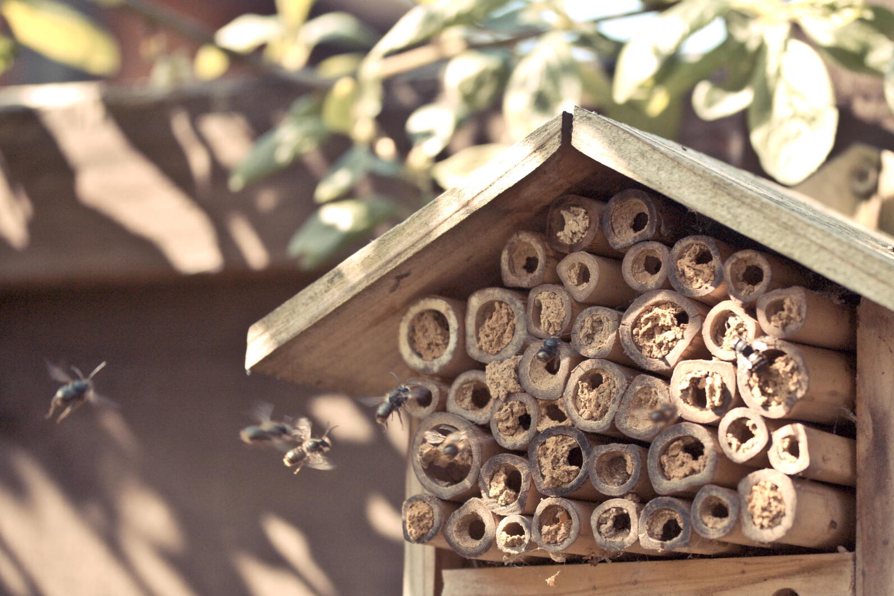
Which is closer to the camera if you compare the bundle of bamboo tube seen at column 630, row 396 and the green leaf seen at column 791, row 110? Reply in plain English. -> The bundle of bamboo tube is closest.
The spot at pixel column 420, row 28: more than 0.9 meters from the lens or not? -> No.
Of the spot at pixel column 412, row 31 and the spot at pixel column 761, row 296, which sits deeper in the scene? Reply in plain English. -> The spot at pixel column 412, row 31, it's more distant.
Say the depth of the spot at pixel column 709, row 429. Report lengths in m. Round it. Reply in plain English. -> Estimated at 0.29 meters.
